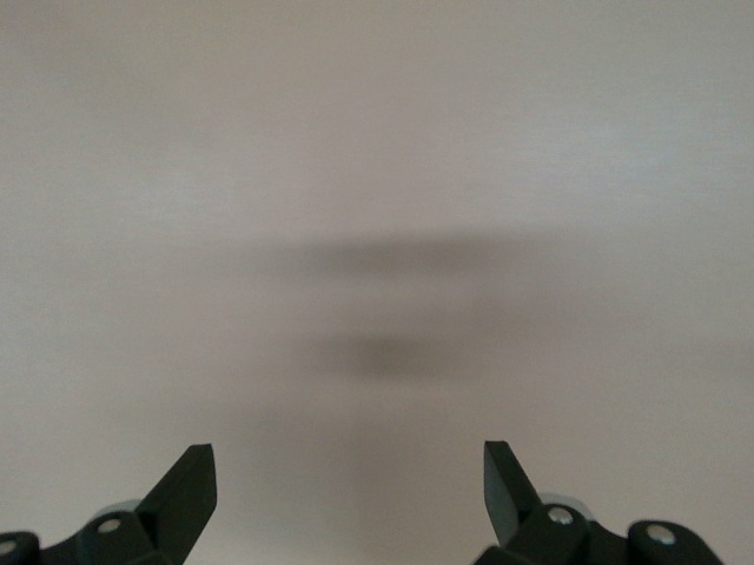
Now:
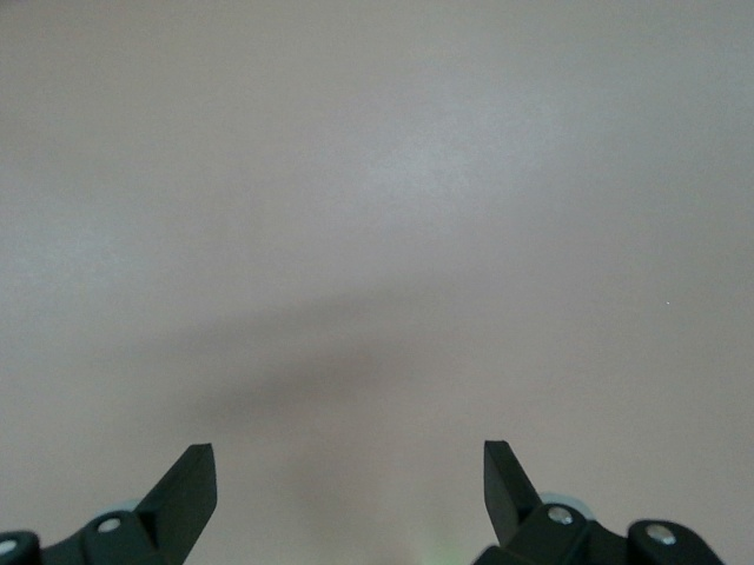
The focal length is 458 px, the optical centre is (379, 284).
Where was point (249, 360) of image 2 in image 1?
[333, 459]
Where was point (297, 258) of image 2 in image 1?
[442, 326]
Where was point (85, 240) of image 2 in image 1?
[143, 228]
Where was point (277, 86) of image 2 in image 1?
[472, 17]
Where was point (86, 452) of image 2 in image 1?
[110, 501]
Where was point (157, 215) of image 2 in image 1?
[240, 211]
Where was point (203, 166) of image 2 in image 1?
[320, 145]
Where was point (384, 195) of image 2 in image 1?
[632, 252]
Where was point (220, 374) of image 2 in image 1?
[289, 465]
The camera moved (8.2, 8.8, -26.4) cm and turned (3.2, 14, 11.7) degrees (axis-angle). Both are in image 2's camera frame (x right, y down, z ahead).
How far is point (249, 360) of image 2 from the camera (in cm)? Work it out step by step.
Same point in image 1: (333, 459)
Lens distortion: small
Without the rotation = (333, 459) rotated by (-3.2, -14, -11.7) degrees = (256, 516)
Parallax in y = 516 − 360 = 156 px
Pixels from centre = 516 − 284 = 232 px
Depth = (focal length × move down − pixels from centre × move ahead) / parallax = (458 × 8.8 − 232 × (-26.4)) / 156 = (4030.4 − (-6124.8)) / 156 = 10155.2 / 156 = 65.1 cm
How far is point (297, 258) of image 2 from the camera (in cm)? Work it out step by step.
Same point in image 1: (442, 326)
Lens distortion: small
Without the rotation = (442, 326) rotated by (-3.2, -14, -11.7) degrees = (340, 349)
Parallax in y = 349 − 258 = 91 px
Pixels from centre = 349 − 284 = 65 px
Depth = (focal length × move down − pixels from centre × move ahead) / parallax = (458 × 8.8 − 65 × (-26.4)) / 91 = (4030.4 − (-1716)) / 91 = 5746.4 / 91 = 63.1 cm
